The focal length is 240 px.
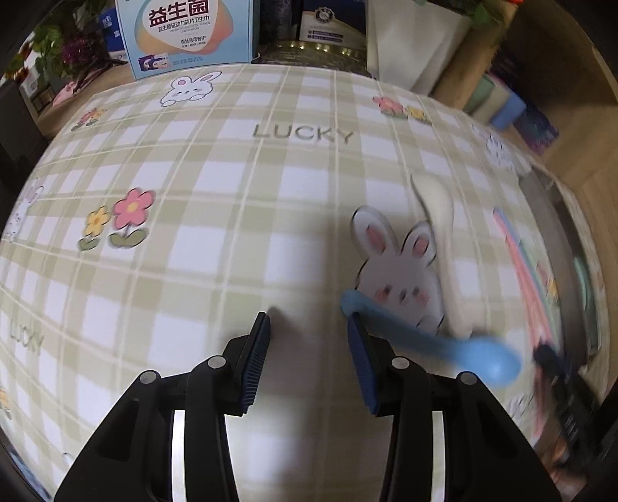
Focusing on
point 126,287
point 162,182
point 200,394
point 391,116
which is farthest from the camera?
point 391,116

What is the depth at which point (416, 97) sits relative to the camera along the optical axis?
272 mm

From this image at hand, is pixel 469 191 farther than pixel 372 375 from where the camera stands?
Yes

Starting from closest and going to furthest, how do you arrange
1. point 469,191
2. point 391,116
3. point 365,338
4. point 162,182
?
point 365,338 → point 162,182 → point 469,191 → point 391,116

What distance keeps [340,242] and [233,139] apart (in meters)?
0.132

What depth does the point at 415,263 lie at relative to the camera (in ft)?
0.514

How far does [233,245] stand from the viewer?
14.7 centimetres

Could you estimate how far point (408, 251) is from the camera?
0.524 ft

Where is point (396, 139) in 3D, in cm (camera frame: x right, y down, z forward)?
(9.3, -12.2, 21.3)

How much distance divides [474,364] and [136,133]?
1.211ft

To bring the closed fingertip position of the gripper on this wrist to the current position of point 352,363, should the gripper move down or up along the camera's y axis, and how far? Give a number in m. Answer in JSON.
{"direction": "down", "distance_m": 0.027}

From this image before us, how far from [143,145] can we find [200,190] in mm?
104

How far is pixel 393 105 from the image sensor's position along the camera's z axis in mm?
245

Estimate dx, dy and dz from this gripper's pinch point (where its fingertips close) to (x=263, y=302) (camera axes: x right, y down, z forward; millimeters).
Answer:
(-25, -8, 4)

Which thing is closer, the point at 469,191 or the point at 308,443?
the point at 308,443

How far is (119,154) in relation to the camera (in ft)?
0.558

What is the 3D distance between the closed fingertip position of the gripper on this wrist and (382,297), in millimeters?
51

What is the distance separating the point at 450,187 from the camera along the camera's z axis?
19.6 cm

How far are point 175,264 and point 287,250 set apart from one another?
0.244 feet

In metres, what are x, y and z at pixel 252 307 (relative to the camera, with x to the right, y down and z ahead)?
(-0.032, 0.030, 0.133)

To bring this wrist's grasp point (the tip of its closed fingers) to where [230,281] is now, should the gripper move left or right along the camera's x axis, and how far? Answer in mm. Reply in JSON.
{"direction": "left", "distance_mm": 46}

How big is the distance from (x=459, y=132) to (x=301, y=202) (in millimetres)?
271

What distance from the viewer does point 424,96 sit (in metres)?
0.280

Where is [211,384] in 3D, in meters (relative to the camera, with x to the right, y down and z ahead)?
(-0.032, 0.042, 0.066)

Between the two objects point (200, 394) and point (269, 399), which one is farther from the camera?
point (269, 399)

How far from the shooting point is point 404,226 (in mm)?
168

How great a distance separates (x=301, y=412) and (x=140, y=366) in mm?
101
